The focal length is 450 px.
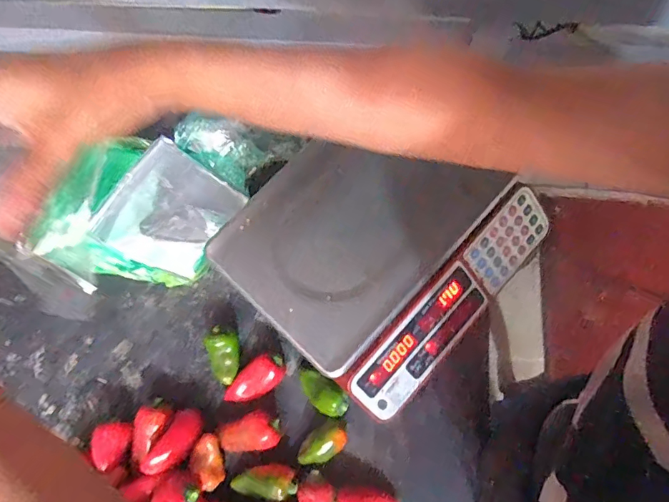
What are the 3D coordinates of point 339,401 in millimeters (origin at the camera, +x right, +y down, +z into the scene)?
(7, 191, 574)

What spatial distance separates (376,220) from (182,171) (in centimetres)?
32.6

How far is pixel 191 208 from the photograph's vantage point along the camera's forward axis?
66.1 cm

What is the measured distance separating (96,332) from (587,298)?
0.887 m

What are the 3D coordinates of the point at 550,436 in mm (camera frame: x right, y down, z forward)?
(188, 161, 393)

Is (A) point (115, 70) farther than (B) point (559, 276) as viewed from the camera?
No

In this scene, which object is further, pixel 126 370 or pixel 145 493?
pixel 126 370

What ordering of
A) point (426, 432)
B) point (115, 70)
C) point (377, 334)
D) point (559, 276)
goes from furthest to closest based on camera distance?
point (559, 276)
point (426, 432)
point (377, 334)
point (115, 70)

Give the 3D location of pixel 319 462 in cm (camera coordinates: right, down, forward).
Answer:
(-1.8, 26.2, 56.0)

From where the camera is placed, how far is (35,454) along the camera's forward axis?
0.654 ft

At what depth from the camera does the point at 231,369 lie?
23.38 inches

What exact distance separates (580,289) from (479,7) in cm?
60.1

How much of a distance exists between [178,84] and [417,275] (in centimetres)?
35.7

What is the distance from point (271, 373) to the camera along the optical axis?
0.591 m

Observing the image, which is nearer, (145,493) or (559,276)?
(145,493)

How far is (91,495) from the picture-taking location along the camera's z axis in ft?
0.682

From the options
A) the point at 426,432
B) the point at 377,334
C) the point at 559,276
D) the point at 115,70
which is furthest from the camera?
the point at 559,276

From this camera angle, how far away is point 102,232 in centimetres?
63.5

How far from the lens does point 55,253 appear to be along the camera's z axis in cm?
62.5

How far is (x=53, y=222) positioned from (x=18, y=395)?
0.242 meters

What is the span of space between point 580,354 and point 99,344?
88.9 centimetres

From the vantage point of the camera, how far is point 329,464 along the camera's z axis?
563mm

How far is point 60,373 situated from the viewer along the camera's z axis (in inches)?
24.91
